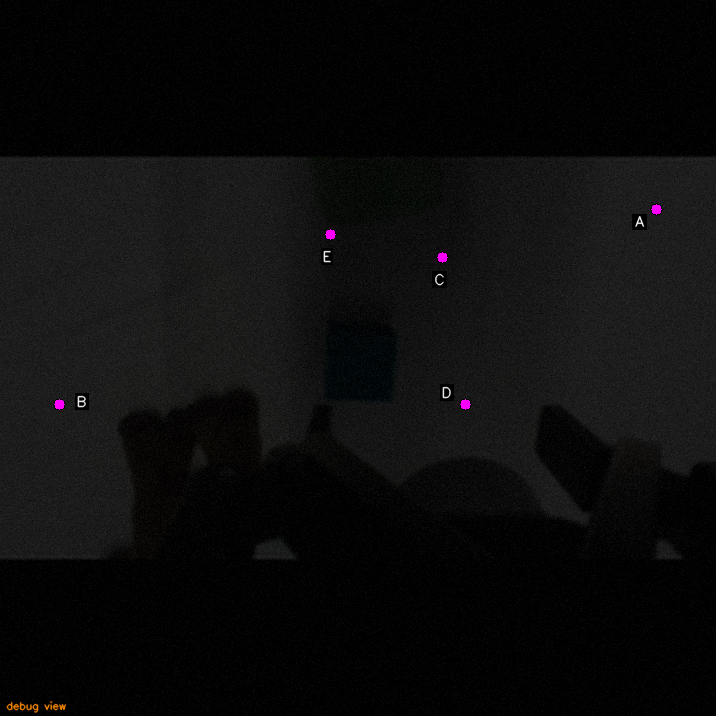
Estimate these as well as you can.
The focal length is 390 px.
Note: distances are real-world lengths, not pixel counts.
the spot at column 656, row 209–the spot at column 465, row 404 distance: 24.2 cm
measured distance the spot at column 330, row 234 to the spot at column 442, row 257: 10.0 cm
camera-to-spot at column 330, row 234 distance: 33.1 cm
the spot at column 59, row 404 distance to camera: 34.8 cm
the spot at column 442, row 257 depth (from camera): 34.1 cm
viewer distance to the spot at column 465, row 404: 37.2 cm
